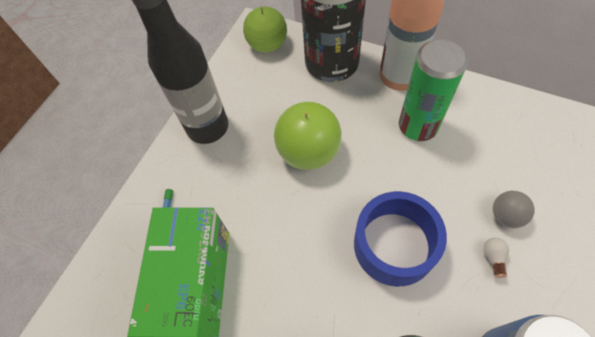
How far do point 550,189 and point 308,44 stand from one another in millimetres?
351

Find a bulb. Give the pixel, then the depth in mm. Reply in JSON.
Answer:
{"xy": [497, 256], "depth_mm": 450}

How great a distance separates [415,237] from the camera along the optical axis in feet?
1.597

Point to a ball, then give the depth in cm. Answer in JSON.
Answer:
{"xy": [514, 209], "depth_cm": 45.4}

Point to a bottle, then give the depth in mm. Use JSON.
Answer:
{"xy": [181, 70], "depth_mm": 438}

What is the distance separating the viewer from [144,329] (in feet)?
1.240

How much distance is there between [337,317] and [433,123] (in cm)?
25.2

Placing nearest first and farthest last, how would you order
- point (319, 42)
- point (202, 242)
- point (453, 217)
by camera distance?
point (202, 242) → point (453, 217) → point (319, 42)

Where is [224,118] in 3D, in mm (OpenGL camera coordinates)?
(-96, 67, -553)

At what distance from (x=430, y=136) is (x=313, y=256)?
0.700 feet

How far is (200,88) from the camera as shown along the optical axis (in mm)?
472

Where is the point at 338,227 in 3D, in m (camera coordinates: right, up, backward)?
(0.049, -0.070, -0.498)

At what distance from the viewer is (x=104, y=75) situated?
1730 millimetres

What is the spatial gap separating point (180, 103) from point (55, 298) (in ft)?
0.865

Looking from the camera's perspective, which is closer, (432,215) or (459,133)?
(432,215)

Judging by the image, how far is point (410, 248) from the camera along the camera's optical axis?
482 millimetres

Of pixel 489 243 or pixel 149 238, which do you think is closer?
pixel 149 238

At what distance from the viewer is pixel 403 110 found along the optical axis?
518 mm

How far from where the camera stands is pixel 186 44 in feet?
1.408

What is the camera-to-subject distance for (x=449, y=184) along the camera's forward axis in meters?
0.515
